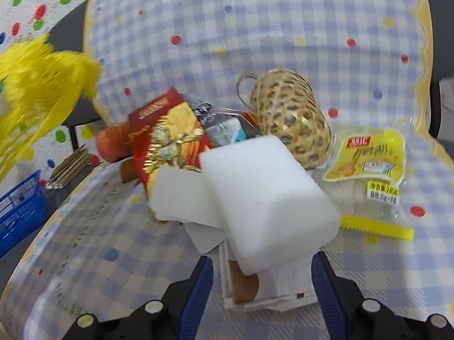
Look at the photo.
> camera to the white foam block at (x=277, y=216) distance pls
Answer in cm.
Looks like 12.3 centimeters.
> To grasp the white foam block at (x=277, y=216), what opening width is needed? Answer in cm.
Around 5.8 centimeters, I'd say.
